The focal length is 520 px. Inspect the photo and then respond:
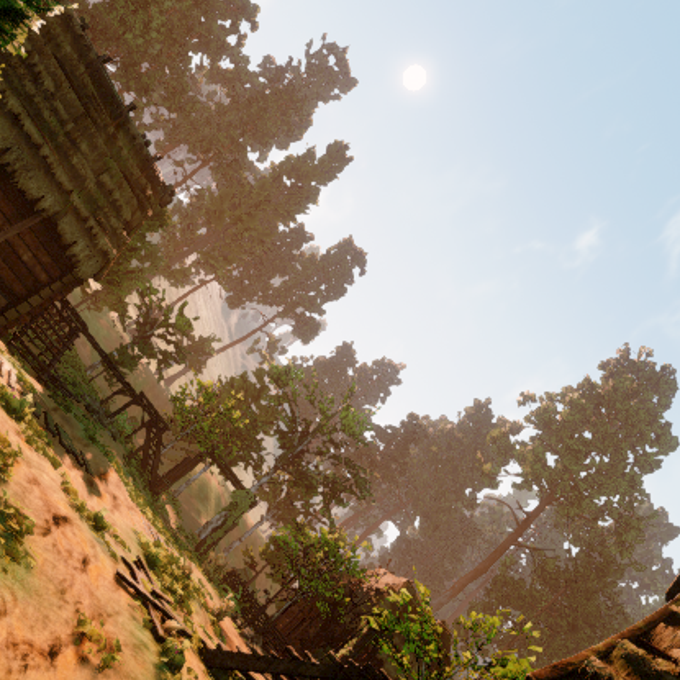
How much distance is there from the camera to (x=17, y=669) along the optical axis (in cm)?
507

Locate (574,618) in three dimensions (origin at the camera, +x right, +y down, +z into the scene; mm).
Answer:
(22169, 26515, 51508)

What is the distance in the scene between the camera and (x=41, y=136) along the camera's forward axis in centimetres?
1449

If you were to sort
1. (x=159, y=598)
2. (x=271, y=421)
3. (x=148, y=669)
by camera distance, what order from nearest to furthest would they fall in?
1. (x=148, y=669)
2. (x=159, y=598)
3. (x=271, y=421)

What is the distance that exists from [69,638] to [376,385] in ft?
239

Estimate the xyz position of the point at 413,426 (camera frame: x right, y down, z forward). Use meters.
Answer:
(9.13, 10.93, 67.00)

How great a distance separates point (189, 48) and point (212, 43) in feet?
7.43

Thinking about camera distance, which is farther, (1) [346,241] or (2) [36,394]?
(1) [346,241]

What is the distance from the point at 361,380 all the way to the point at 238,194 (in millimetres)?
32655

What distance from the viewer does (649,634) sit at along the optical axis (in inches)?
327

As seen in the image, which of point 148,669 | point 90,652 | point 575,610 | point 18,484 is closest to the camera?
point 90,652

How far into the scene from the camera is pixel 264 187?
2201 inches

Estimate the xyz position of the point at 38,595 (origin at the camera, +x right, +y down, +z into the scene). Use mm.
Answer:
(-3694, 3117, 6238)

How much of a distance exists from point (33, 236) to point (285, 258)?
161 feet

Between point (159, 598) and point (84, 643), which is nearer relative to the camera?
point (84, 643)

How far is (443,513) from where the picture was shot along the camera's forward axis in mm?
66158

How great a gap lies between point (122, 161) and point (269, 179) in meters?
42.2

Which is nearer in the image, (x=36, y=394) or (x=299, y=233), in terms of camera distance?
(x=36, y=394)

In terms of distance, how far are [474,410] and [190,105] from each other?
2088 inches

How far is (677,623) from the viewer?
893cm

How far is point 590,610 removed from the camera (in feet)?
171

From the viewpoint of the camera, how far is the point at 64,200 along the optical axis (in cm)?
1499

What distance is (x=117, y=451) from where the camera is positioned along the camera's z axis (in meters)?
19.4
